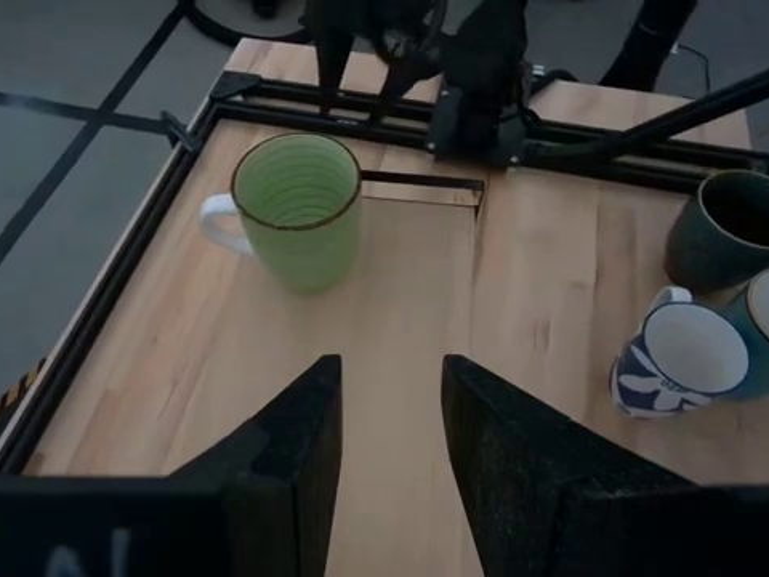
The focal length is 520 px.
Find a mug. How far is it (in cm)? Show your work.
Location: (293, 197)
Endpoints: (261, 260), (334, 141)
Apparent span = sqrt((334 - 261)^2 + (260 - 141)^2) = 140 px
Physical span ≈ 9.9 cm
Distance from the camera = focal length * physical span / apparent span = 520 * 9.9 / 140 = 36.8 cm
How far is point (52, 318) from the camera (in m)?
1.50
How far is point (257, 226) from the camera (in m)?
0.34
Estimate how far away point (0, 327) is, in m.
1.49
